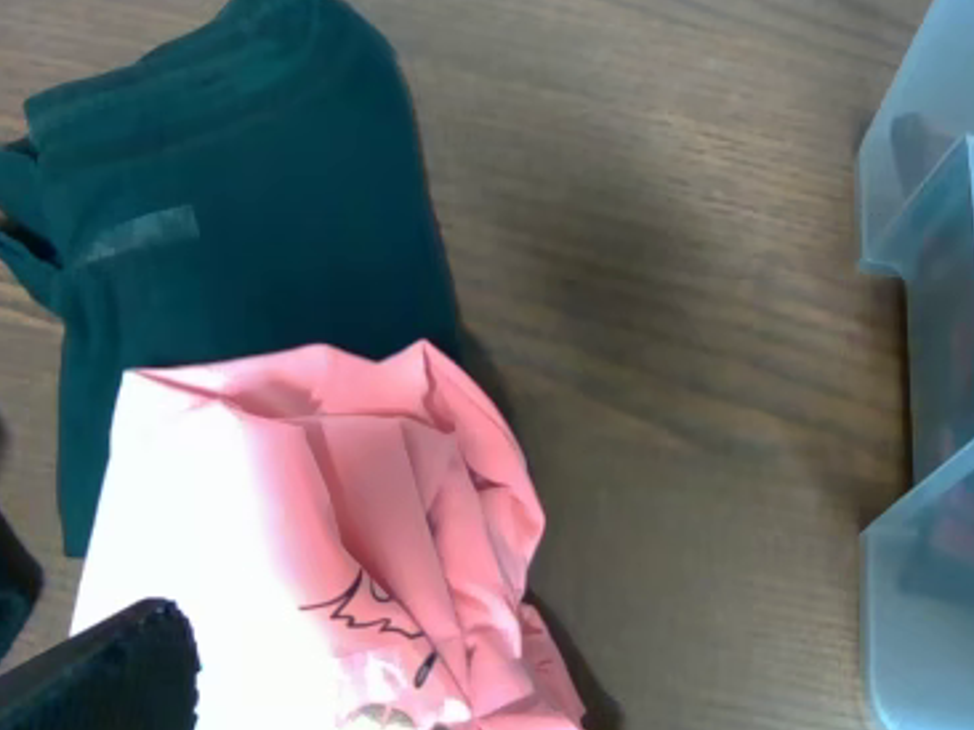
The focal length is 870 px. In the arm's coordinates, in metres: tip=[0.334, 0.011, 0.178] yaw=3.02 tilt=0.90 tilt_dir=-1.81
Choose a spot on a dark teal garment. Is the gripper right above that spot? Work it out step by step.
Dark teal garment: pixel (206, 187)
Going straight down, the gripper lands at: (501, 692)
Offset right in the image ≈ -0.104 m
Offset up in the image ≈ 0.152 m
Image right, in the arm's axes = (cos(yaw), sin(yaw)) = (cos(3.02), sin(3.02)) = (-0.993, 0.121)
Image up, in the arm's axes = (-sin(yaw), cos(yaw)) = (-0.121, -0.993)
Move = offset right × image right + offset up × image up = -0.104 × (-0.993, 0.121) + 0.152 × (-0.121, -0.993) = (0.085, -0.164) m
New position = tip + move = (0.334, 0.011) + (0.085, -0.164) = (0.419, -0.153) m
Distance to move = √(0.085² + (-0.164)²) = 0.185 m
Lined up (within 0.02 m)? 0.185 ≥ 0.02, so no
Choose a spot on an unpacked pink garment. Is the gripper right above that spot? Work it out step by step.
Unpacked pink garment: pixel (320, 507)
Going straight down, the gripper lands at: (501, 692)
Offset right in the image ≈ -0.048 m
Offset up in the image ≈ 0.040 m
Image right, in the arm's axes = (cos(yaw), sin(yaw)) = (cos(3.02), sin(3.02)) = (-0.993, 0.121)
Image up, in the arm's axes = (-sin(yaw), cos(yaw)) = (-0.121, -0.993)
Move = offset right × image right + offset up × image up = -0.048 × (-0.993, 0.121) + 0.040 × (-0.121, -0.993) = (0.043, -0.046) m
New position = tip + move = (0.334, 0.011) + (0.043, -0.046) = (0.377, -0.035) m
Distance to move = √(0.043² + (-0.046)²) = 0.063 m
Lined up (within 0.02 m)? 0.063 ≥ 0.02, so no
